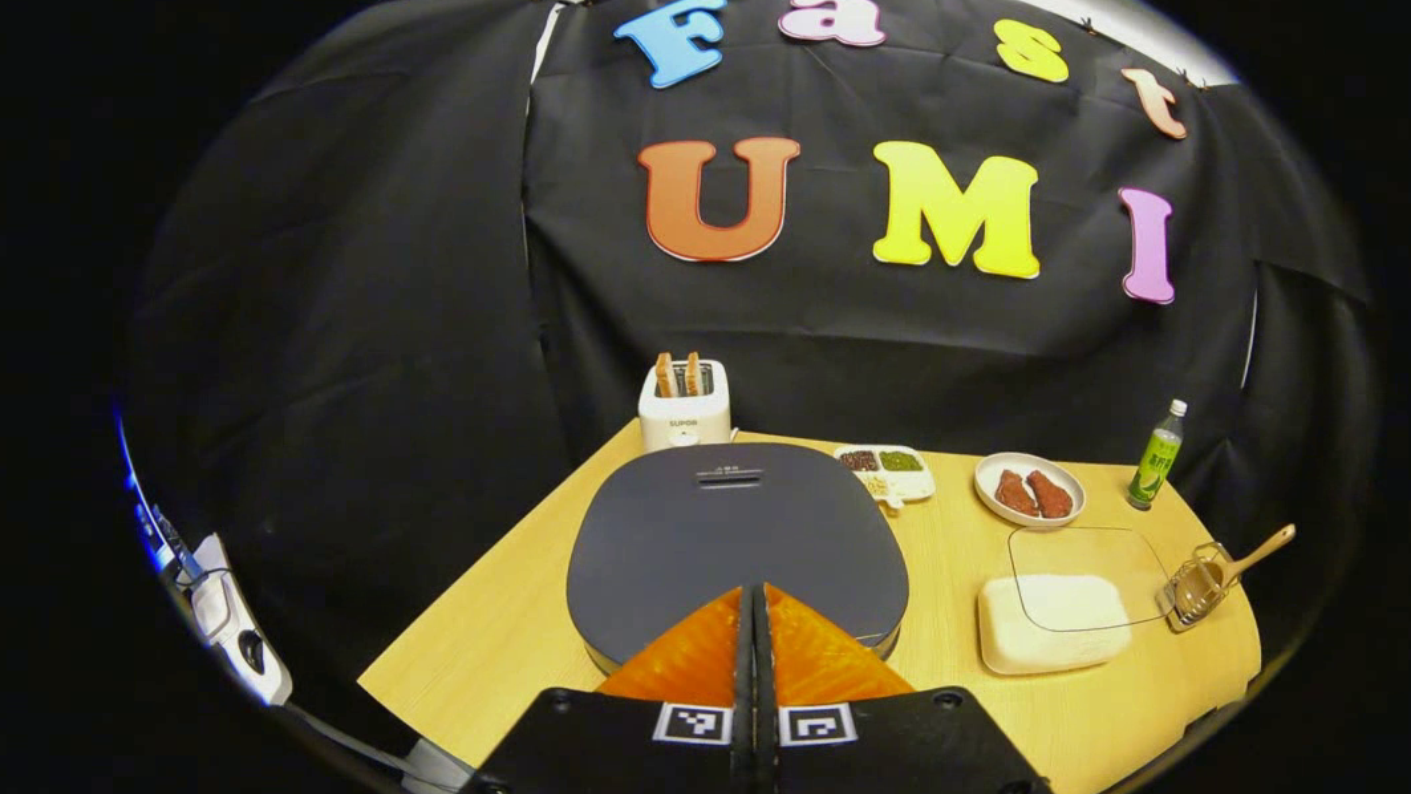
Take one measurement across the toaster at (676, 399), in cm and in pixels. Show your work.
True size: about 12.4 cm
Edge pixels: (638, 404), (729, 393)
Apparent size = sqrt((729 - 638)^2 + (404 - 393)^2) = 92 px
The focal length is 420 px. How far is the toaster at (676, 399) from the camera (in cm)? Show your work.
Distance from the camera = focal length * true size / apparent size = 420 * 12.4 / 92 = 56.6 cm
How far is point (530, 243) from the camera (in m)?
0.73
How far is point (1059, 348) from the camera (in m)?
0.72
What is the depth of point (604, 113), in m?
0.62
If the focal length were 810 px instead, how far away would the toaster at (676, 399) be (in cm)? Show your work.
Distance from the camera = focal length * true size / apparent size = 810 * 12.4 / 92 = 109.2 cm
